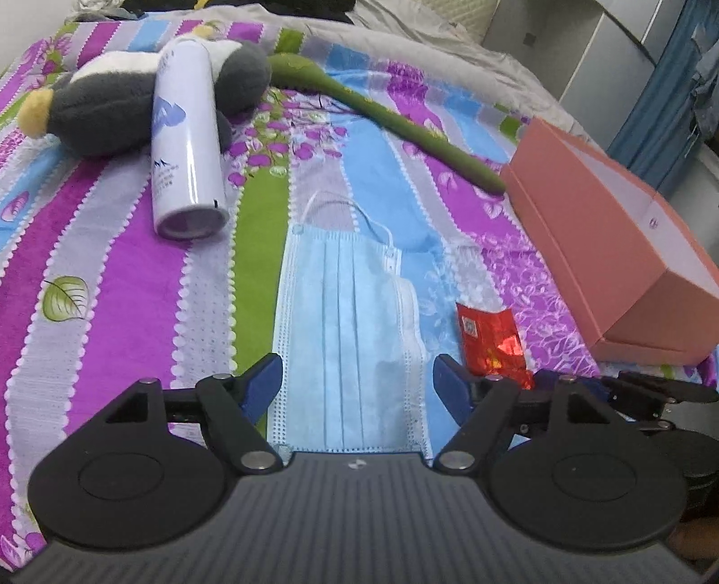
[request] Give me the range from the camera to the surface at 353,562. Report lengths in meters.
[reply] The depth of the surface at 353,562 is 0.035m.
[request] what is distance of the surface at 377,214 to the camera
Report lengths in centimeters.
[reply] In this image, the depth of the surface at 377,214 is roughly 30.7cm.
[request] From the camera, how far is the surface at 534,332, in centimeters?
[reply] The estimated depth of the surface at 534,332 from the camera is 25.5cm.
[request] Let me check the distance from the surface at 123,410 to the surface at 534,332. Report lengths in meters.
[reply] A straight line from the surface at 123,410 to the surface at 534,332 would be 0.283m long.
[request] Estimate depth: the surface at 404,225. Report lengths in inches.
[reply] The estimated depth of the surface at 404,225 from the camera is 12.0in.
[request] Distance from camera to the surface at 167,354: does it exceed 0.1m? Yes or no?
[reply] yes
